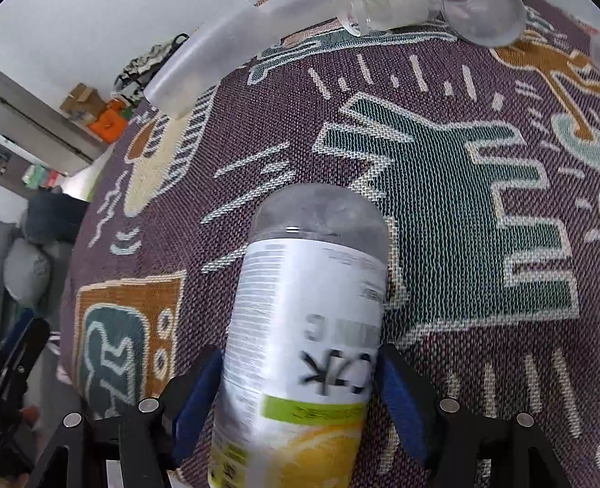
**Question:** Say whether the woven cloth at column 452, row 219 sits closer to the lens than the labelled cup at column 306, row 352 does.
**Answer:** no

**Question:** Checking: how far is pixel column 279, row 353 from my camera right now?
**Answer:** 8.2 cm

**Question:** Distance of pixel column 389, row 395 relative to the labelled cup at column 306, row 352?
**Answer:** 3.5 cm

**Question:** What's the range from the camera to pixel column 537, row 278?
**Answer:** 10.8 cm

